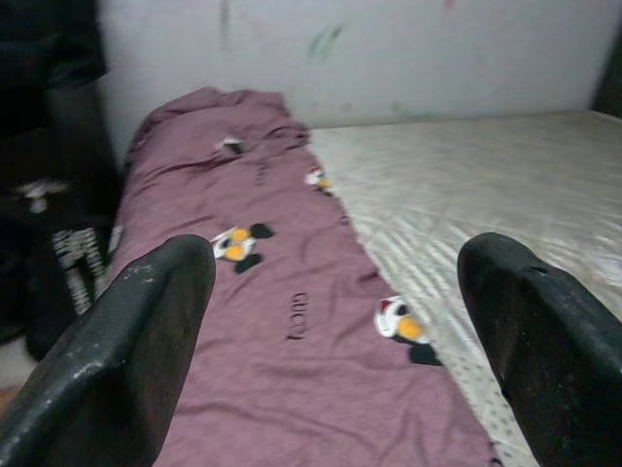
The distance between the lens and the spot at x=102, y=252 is 0.992 m.
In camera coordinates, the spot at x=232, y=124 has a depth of 1.127 m.
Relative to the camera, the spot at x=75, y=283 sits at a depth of 0.977 m.
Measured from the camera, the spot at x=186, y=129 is 1.079 m away.
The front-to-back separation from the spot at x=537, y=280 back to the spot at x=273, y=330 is 0.481 m.
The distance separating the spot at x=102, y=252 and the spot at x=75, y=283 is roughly 0.098 m.
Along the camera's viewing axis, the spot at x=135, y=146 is 1.167 m out.
